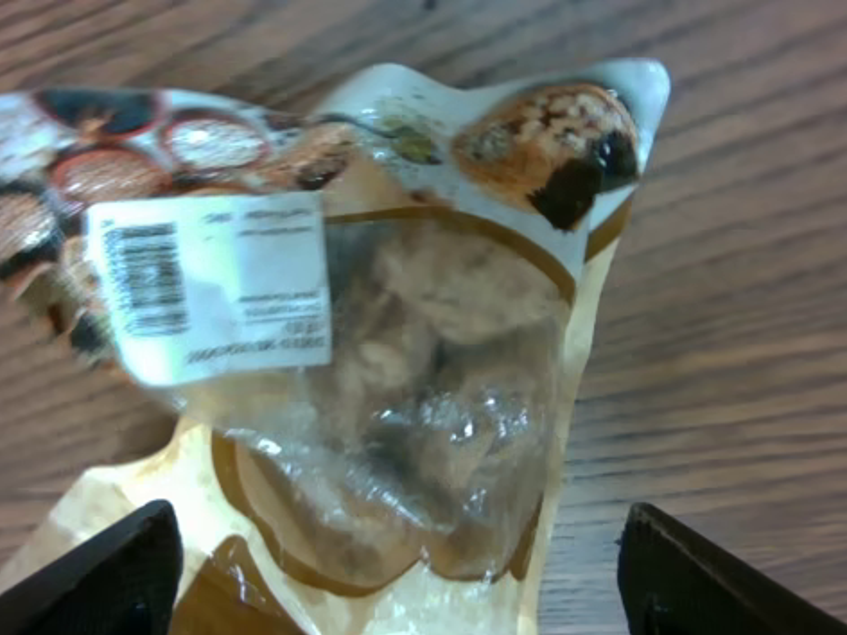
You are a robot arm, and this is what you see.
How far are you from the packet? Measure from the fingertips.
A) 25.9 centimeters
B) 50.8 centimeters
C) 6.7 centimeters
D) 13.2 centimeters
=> C)
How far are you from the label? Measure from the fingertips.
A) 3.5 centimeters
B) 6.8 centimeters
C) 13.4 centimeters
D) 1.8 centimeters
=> B)
